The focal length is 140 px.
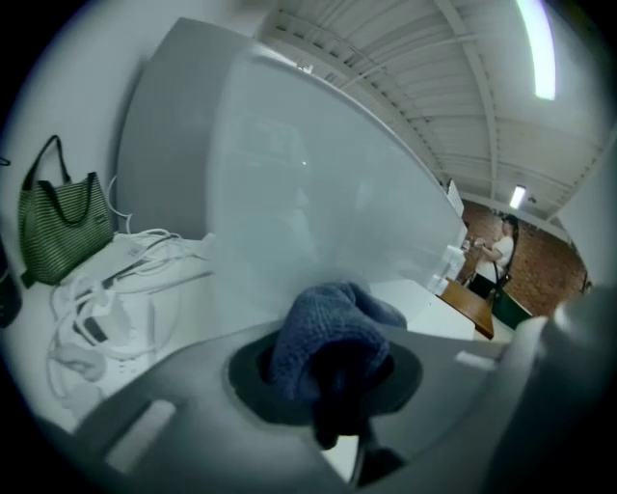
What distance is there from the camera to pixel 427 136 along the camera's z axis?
6.733 ft

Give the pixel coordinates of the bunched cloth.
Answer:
(332,332)

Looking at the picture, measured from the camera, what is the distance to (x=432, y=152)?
2517 millimetres

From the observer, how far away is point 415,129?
80.08 inches

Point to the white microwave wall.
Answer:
[317, 203]
